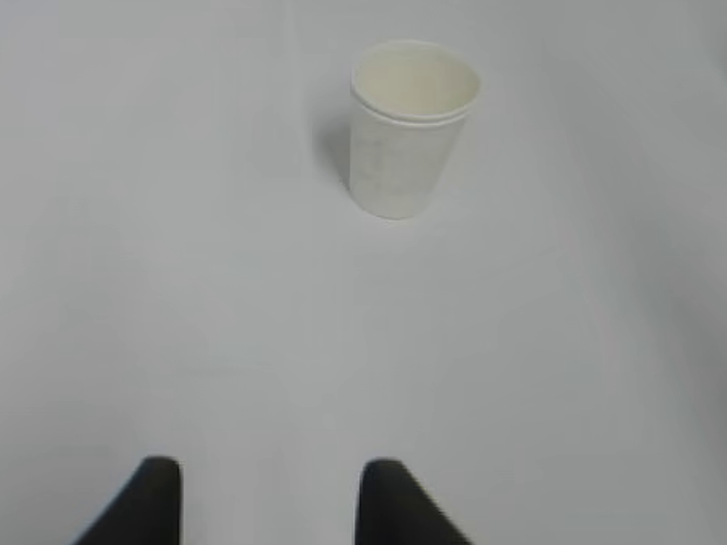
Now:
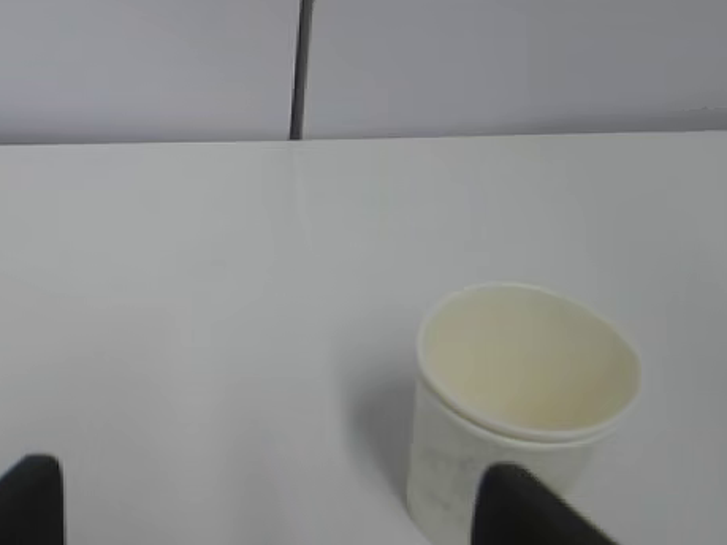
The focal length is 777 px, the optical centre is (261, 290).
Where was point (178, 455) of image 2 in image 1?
[204, 165]
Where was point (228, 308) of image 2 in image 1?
[234, 78]
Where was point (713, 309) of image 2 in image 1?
[578, 77]
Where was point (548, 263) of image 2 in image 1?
[466, 47]
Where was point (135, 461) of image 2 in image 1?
[177, 168]
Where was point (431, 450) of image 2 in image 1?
[360, 141]
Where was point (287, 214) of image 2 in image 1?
[276, 13]
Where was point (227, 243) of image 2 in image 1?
[231, 34]
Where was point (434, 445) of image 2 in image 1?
[361, 137]
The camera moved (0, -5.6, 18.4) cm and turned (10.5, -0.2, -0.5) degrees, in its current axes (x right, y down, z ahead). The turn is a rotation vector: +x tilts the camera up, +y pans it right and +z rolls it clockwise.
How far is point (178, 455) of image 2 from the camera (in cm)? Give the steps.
Same point in image 1: (204, 165)
Lens distortion: small
With the camera's turn undone = (204, 165) rotated by (-10.5, 0.2, 0.5) degrees = (208, 308)
Disparity in y = 308 − 455 = -147 px
Pixels from centre = 308 − 290 = 18 px
Depth = (focal length × move down − pixels from centre × move ahead) / disparity = (777 × (-5.6) − 18 × 18.4) / (-147) = (-4351.2 − 331.2) / (-147) = -4682.4 / (-147) = 31.9 cm
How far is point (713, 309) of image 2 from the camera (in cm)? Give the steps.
Same point in image 1: (578, 77)
Lens distortion: small
With the camera's turn undone = (578, 77) rotated by (-10.5, 0.2, 0.5) degrees = (572, 227)
Disparity in x = 572 − 713 = -141 px
Pixels from centre = 572 − 261 = 311 px
Depth = (focal length × move right − pixels from centre × move ahead) / disparity = (777 × 0 − 311 × 18.4) / (-141) = (0 − 5722.4) / (-141) = -5722.4 / (-141) = 40.6 cm
